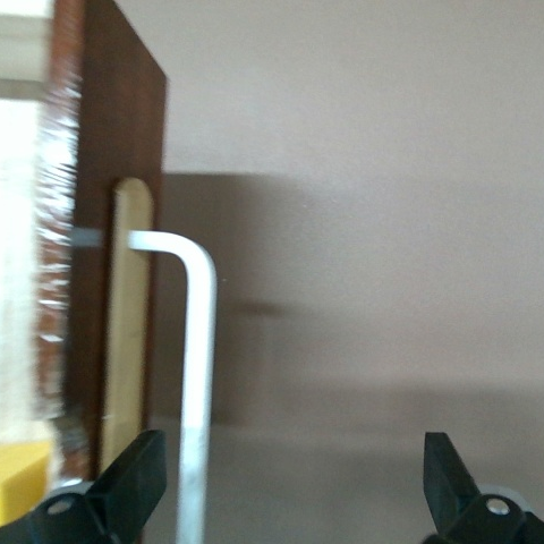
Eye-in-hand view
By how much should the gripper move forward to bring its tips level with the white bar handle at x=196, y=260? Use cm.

0.7 centimetres ahead.

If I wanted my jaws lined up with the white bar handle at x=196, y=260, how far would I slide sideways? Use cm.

It comes to 3.8 centimetres to the left.

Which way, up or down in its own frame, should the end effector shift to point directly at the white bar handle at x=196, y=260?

The gripper should go up.

